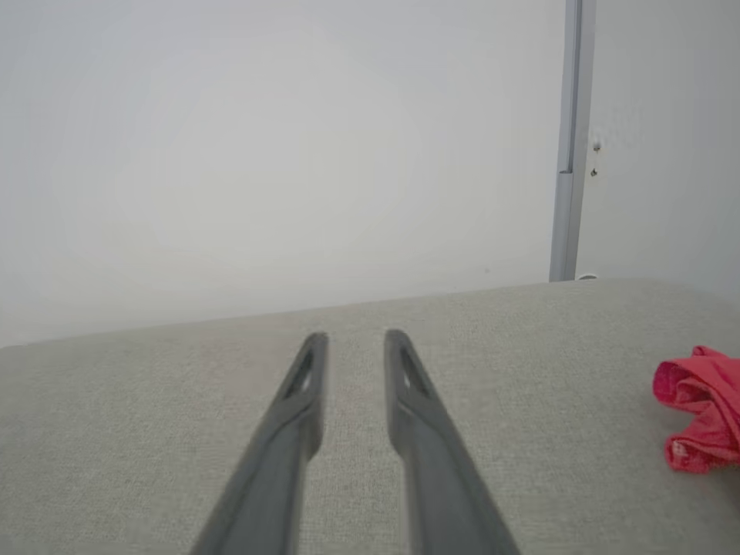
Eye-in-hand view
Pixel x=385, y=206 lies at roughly 59.7 cm from the camera.
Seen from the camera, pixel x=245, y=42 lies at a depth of 47.7 cm.
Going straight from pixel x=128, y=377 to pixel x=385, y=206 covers 41.1 cm.
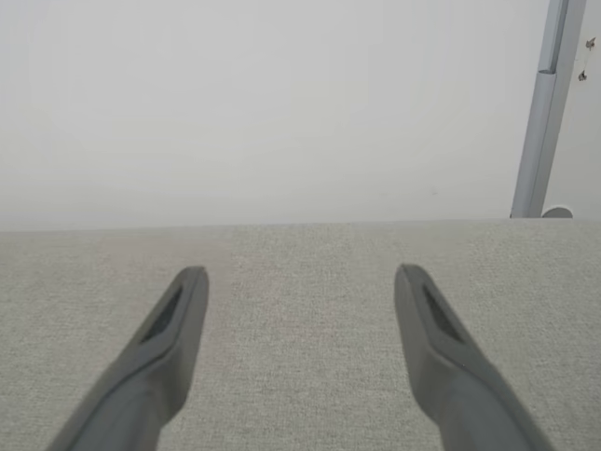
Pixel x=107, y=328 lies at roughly 30.4 cm from the camera.
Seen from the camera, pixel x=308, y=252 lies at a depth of 37.5 cm.
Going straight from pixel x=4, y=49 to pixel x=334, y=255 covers 44.4 cm.
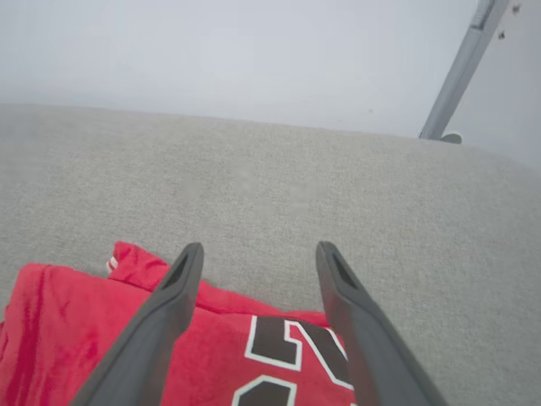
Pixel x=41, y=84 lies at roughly 56.8 cm from the camera.
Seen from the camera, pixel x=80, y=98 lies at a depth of 58.1 cm.
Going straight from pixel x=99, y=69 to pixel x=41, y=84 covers 16.4 cm.
